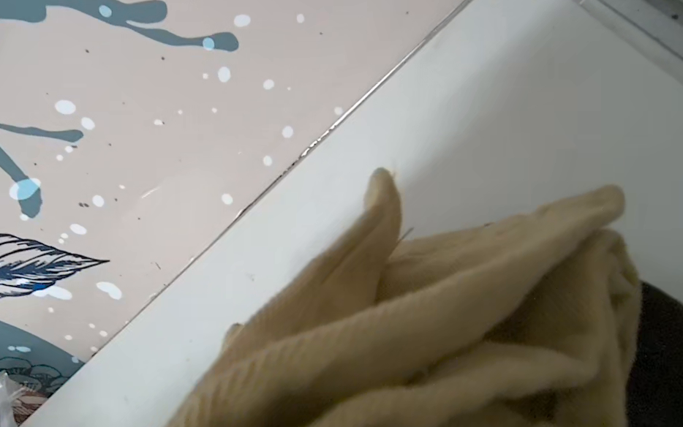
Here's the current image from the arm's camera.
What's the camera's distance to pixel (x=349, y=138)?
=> roughly 373 mm
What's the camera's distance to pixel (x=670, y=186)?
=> roughly 247 mm
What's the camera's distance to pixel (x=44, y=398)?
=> roughly 544 mm
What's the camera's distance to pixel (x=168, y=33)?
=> roughly 351 mm
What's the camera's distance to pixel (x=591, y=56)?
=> roughly 293 mm
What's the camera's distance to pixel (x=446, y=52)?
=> roughly 352 mm
